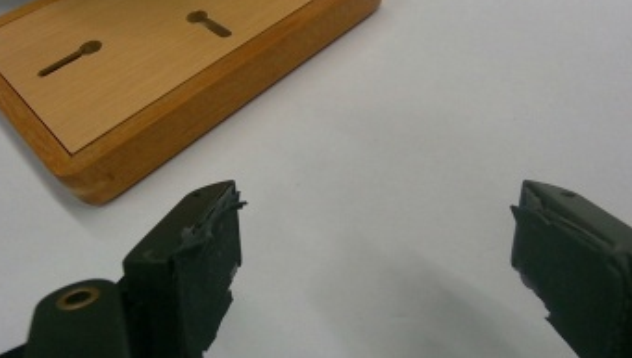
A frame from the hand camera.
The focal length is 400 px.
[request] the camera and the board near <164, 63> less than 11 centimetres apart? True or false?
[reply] false
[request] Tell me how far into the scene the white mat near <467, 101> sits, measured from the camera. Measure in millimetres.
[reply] roughly 170 millimetres
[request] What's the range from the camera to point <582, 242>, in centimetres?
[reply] roughly 6.8 centimetres
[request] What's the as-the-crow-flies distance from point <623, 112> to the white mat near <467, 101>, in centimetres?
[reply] roughly 6.3 centimetres
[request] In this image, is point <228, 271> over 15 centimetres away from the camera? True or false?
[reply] false
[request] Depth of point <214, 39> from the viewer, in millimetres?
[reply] roughly 176 millimetres
